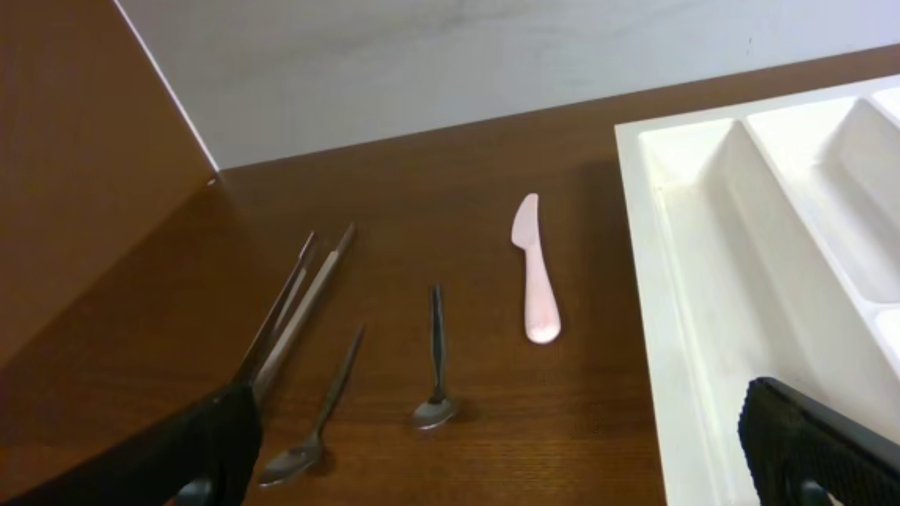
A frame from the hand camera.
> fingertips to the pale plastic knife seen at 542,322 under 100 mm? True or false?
False
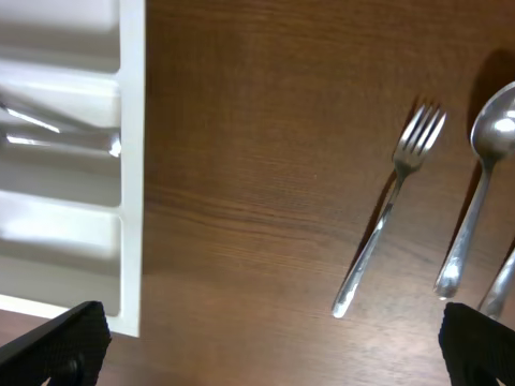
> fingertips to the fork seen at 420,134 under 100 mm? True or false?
False
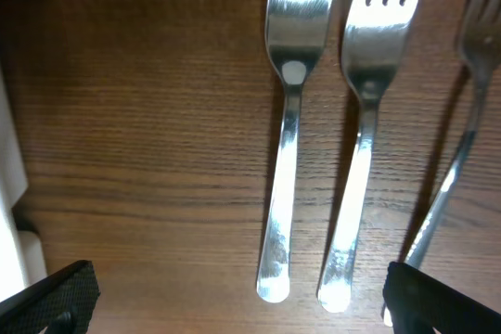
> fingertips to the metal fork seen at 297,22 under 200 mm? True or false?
True
